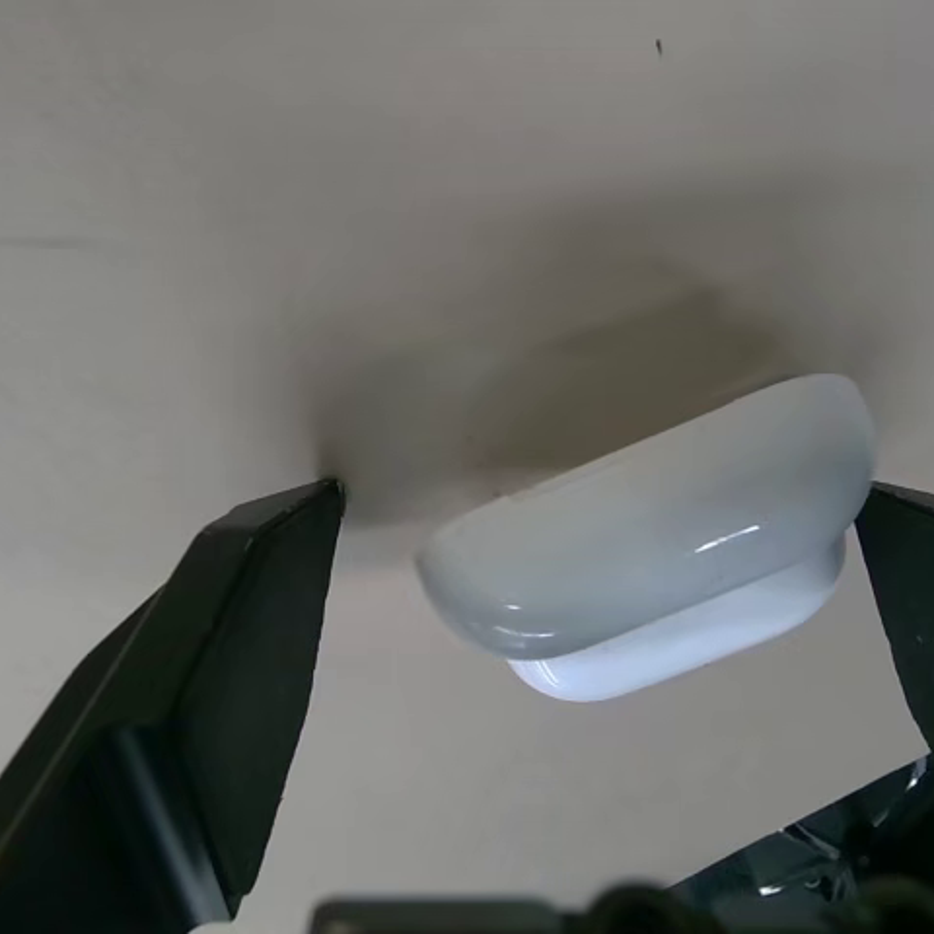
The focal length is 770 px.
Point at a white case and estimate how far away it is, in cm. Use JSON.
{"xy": [650, 547], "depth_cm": 7.8}
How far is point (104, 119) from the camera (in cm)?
7.1
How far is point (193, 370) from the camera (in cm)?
8.6
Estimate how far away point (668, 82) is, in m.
0.078
